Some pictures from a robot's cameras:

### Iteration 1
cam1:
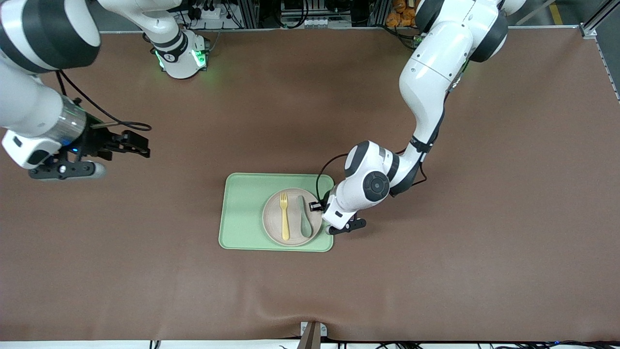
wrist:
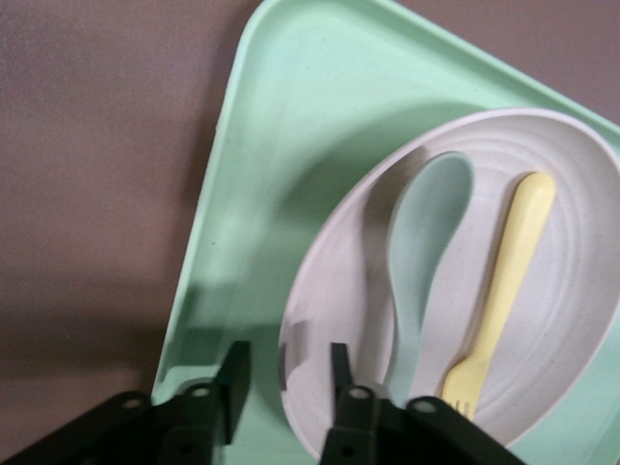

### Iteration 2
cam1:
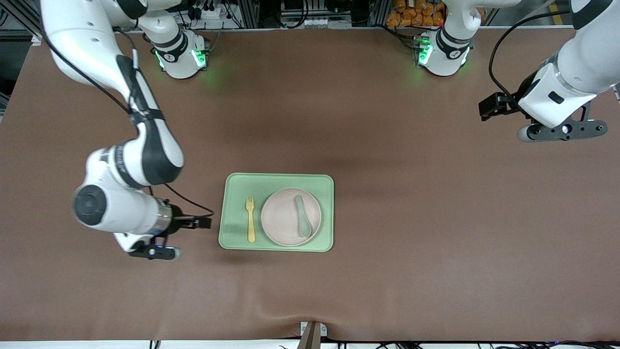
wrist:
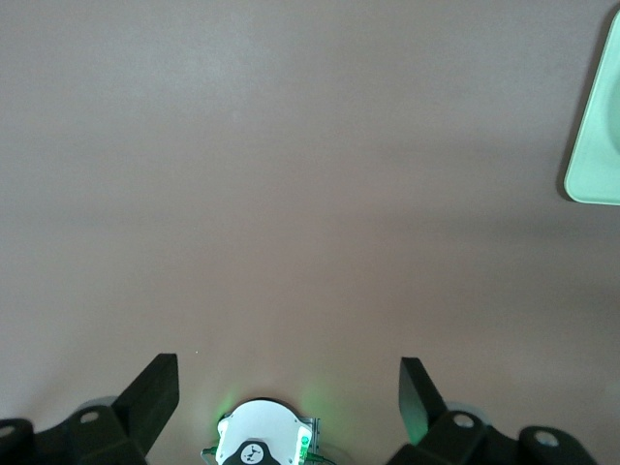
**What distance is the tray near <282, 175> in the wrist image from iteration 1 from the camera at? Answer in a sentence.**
The tray near <282, 175> in the wrist image from iteration 1 sits about 5.8 inches away.

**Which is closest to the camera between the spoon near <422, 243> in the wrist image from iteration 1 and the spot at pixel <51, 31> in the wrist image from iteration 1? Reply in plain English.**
The spot at pixel <51, 31> in the wrist image from iteration 1.

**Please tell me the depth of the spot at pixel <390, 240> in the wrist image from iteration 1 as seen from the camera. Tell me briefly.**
Somewhere near 5.7 inches.

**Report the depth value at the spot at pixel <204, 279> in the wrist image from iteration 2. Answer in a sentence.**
I'd say 25.3 inches.

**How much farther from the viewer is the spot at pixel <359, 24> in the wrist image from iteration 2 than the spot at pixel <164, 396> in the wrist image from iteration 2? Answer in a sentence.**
Depth difference is 14.2 inches.

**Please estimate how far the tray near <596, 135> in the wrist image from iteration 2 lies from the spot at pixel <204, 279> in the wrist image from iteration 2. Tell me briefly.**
About 24.8 inches.

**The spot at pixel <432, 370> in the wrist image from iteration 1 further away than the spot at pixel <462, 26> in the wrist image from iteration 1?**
yes

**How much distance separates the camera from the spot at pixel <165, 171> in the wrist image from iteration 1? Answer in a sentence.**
The depth is 5.4 inches.

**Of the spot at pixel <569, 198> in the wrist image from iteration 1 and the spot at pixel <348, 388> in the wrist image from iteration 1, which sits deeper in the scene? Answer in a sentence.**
The spot at pixel <569, 198> in the wrist image from iteration 1 is the farther one.

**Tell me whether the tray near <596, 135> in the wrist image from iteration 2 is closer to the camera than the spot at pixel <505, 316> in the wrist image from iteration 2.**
yes

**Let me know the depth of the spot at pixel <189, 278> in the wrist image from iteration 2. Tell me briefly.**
About 25.3 inches.

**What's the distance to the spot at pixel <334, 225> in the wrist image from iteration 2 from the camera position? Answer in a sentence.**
I'd estimate 23.4 inches.

